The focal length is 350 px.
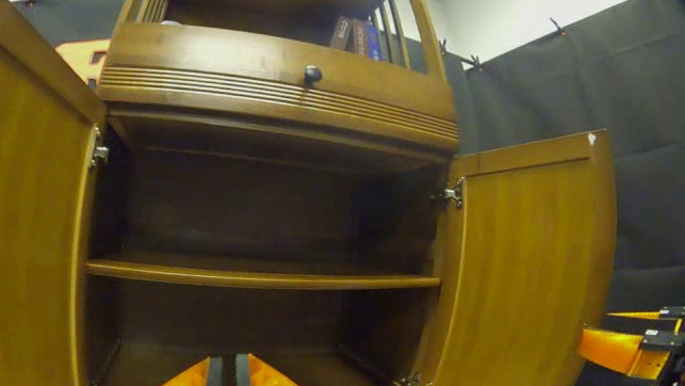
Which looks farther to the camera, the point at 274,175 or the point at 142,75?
the point at 274,175

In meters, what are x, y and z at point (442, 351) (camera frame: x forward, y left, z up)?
(0.506, -0.190, -0.289)

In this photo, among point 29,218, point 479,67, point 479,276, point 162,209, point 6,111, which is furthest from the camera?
point 479,67

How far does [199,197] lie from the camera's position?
2.467 ft

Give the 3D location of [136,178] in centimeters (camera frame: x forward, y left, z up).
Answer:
(68.2, 47.0, 4.2)

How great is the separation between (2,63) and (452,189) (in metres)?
0.611

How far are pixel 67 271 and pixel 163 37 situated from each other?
1.301 ft

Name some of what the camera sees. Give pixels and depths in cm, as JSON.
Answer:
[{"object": "small dark knob", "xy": [312, 75], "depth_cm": 47.4}, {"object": "shoe cabinet", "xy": [274, 167], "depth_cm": 83.0}]

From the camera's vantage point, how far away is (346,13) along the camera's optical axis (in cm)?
92.3

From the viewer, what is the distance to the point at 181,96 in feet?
1.321

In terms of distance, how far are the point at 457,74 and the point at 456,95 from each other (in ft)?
0.458

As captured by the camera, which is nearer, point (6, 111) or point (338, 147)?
point (6, 111)

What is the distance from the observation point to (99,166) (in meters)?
0.359

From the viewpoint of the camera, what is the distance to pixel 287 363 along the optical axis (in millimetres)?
757

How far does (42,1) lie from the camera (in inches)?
30.38

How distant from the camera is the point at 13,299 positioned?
162 millimetres

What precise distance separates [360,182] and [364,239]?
168mm

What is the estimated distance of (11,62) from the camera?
0.440 feet
